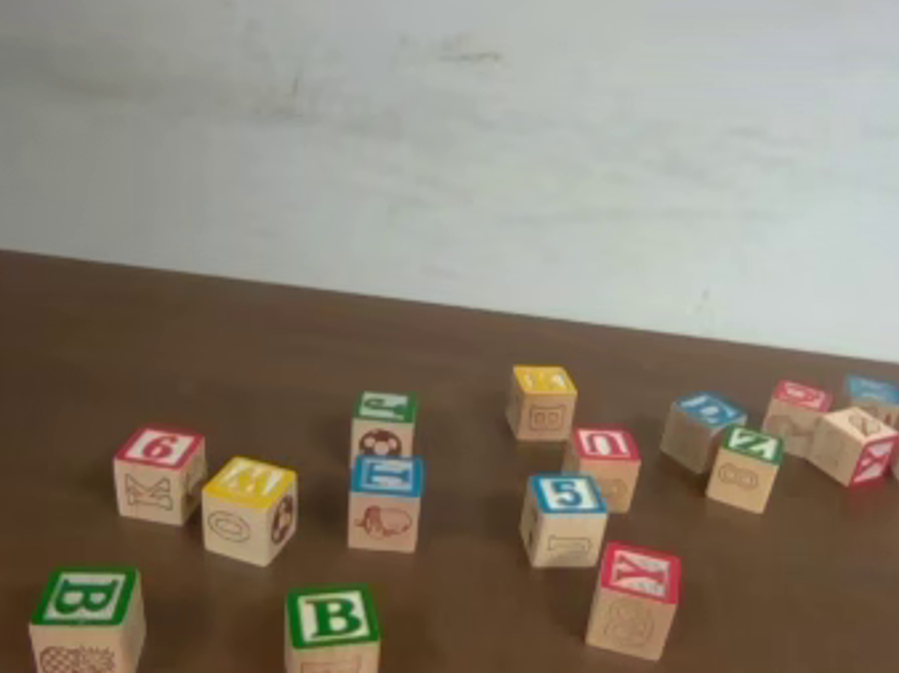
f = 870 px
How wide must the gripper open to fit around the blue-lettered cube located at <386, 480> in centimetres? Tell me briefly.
About 2.9 centimeters, judging by the image.

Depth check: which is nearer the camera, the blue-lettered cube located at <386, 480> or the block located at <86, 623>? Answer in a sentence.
The nearer one is the block.

